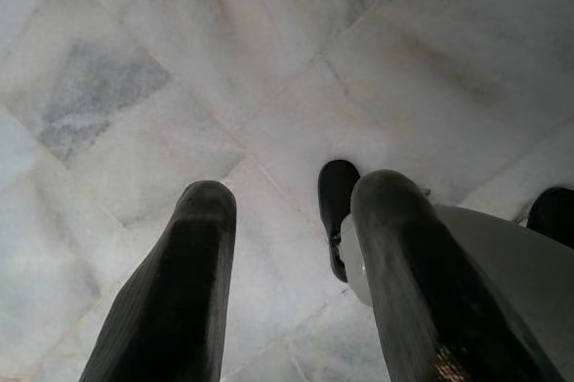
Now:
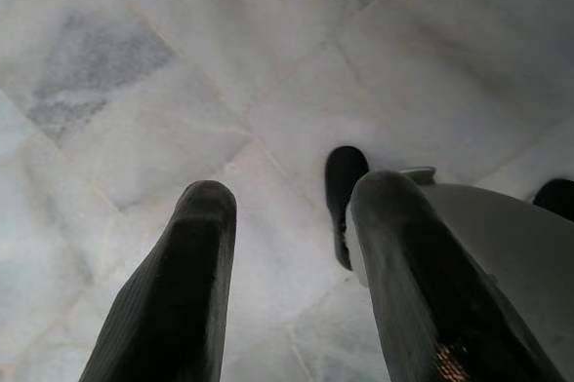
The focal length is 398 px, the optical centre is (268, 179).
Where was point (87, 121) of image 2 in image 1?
[92, 142]
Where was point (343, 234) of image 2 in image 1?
[337, 247]
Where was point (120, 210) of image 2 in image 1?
[124, 225]
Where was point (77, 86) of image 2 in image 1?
[82, 110]
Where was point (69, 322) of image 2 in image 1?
[79, 333]
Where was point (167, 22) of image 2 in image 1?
[163, 47]
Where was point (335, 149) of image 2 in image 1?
[327, 163]
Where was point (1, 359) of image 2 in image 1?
[18, 368]
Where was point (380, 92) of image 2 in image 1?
[369, 106]
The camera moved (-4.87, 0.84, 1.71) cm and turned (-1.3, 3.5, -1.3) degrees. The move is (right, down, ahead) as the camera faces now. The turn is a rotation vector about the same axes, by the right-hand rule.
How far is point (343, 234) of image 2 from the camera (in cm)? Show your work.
Match in image 1: (337, 247)
Lens distortion: small
Corrected for the turn = (337, 247) rotated by (1.3, -3.5, 1.3) degrees = (311, 238)
Shift in x = 311 - 343 = -32 px
Pixels from centre = 311 - 268 = 43 px
Depth = (focal length * move right - pixels from centre * move ahead) / shift = (398 * (-4.87) - 43 * 1.71) / (-32) = (-1938.26 - 73.53) / (-32) = -2011.79 / (-32) = 62.9 cm
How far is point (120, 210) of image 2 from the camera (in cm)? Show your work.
Match in image 1: (124, 225)
Lens distortion: small
Corrected for the turn = (124, 225) rotated by (1.3, -3.5, 1.3) degrees = (95, 213)
Shift in x = 95 - 120 = -25 px
Pixels from centre = 95 - 268 = -173 px
Depth = (focal length * move right - pixels from centre * move ahead) / shift = (398 * (-4.87) - (-173) * 1.71) / (-25) = (-1938.26 - (-295.83)) / (-25) = -1642.43 / (-25) = 65.7 cm
